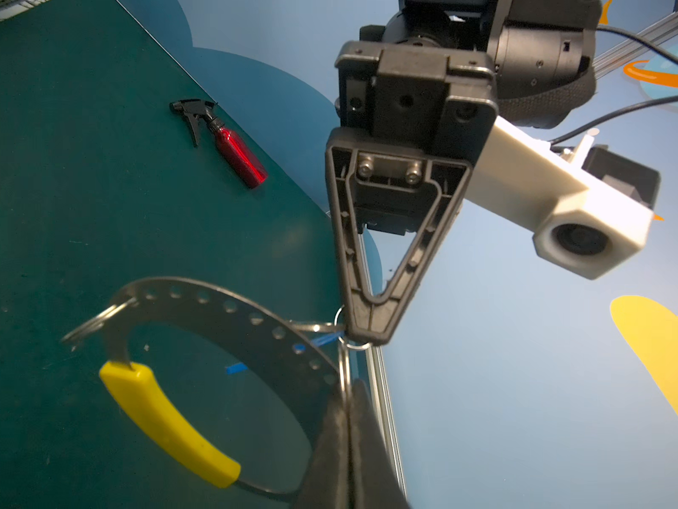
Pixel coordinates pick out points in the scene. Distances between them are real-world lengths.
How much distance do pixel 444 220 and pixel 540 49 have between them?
0.13 meters

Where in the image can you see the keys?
(325, 339)

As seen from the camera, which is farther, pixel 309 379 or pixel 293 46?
pixel 293 46

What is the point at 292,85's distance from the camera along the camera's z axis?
2.139 feet

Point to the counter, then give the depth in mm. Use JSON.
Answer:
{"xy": [43, 176], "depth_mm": 293}

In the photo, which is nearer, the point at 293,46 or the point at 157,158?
the point at 157,158

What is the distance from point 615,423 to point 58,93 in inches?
33.20

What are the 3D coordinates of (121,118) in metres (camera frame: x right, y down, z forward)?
(-0.309, -0.182, 0.395)

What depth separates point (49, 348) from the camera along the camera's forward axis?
0.841 feet

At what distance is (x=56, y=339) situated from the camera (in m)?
0.26

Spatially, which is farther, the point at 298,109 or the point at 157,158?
the point at 298,109

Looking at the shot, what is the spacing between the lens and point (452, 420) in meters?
0.54

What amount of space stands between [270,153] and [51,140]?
0.50 meters

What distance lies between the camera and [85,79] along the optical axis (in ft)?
1.21

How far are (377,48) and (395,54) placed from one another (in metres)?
0.01

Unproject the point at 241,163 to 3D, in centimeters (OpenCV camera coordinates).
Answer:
(-19.4, -17.0, 55.8)

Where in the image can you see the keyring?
(219, 309)

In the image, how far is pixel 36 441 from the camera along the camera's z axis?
233 mm

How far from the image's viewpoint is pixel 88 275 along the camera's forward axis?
0.978 ft

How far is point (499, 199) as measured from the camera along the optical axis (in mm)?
155
